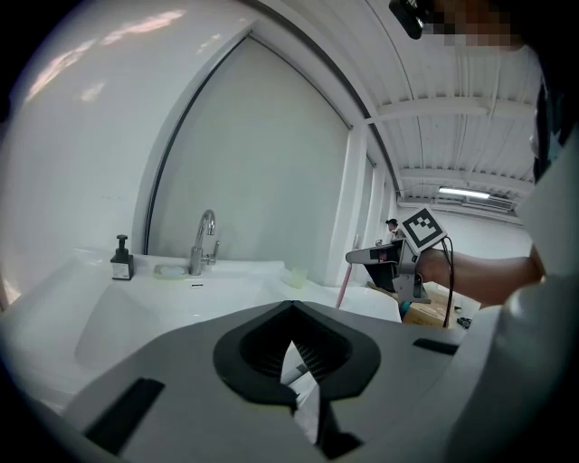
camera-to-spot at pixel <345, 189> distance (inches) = 58.4
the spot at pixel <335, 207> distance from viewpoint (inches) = 56.9
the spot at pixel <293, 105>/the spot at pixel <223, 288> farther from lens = spot at pixel <293, 105>
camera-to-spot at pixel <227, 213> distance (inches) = 28.4
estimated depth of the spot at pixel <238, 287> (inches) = 21.2
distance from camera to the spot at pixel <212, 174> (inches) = 25.0
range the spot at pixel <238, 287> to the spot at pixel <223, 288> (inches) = 2.5
